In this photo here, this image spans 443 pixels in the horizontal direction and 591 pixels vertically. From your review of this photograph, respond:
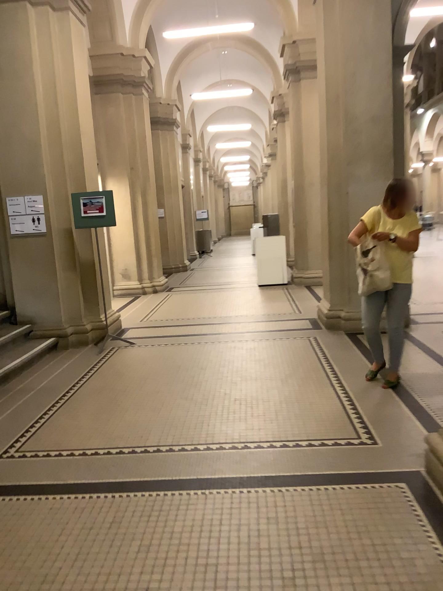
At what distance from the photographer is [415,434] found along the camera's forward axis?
3.10 metres

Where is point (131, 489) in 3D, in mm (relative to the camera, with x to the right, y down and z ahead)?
(-488, 1049, 2648)

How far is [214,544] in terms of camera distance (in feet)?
7.11

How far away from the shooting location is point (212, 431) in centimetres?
331

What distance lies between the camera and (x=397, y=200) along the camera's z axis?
151 inches

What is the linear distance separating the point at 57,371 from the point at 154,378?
1.11 metres

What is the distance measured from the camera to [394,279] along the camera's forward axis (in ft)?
12.6

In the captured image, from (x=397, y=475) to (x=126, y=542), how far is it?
1417 millimetres

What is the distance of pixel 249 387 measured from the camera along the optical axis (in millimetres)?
4098

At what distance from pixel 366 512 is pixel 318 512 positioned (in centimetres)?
22

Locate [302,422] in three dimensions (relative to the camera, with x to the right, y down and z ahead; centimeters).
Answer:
(55, 88, 337)

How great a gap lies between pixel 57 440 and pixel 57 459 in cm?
28

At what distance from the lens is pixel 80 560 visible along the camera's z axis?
212cm

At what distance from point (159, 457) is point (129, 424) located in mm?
586

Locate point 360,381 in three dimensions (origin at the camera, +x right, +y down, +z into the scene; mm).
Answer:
(1147, 727, 4117)

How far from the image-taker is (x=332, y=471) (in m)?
2.71

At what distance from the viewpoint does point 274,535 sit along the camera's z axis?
7.22 ft

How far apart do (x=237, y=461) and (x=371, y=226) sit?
2110 millimetres
